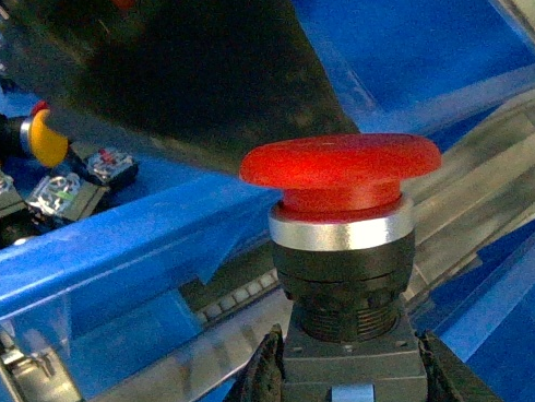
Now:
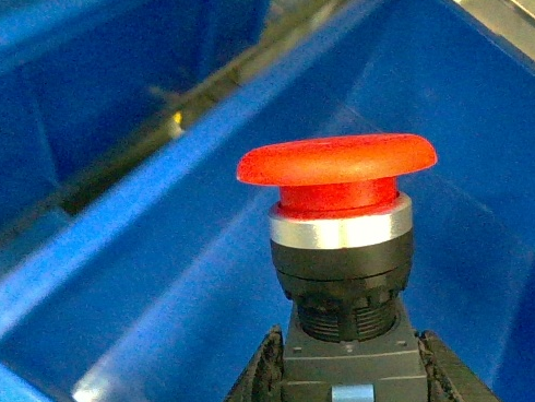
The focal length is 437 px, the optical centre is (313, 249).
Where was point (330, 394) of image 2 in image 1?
moved
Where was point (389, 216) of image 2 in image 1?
moved
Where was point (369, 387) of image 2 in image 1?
moved
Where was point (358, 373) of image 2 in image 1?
moved
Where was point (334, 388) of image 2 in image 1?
moved
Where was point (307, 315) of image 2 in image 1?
on the gripper
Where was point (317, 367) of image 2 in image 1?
moved
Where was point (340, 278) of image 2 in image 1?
moved
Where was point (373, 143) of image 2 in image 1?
moved
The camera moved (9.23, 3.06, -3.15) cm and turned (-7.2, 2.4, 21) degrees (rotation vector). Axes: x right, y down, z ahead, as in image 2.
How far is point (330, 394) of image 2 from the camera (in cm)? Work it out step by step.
In image 1: it moved, so can't triangulate
Estimated depth ≈ 8.3 cm
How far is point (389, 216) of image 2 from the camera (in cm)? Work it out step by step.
In image 1: it moved, so can't triangulate
Estimated depth ≈ 7.9 cm
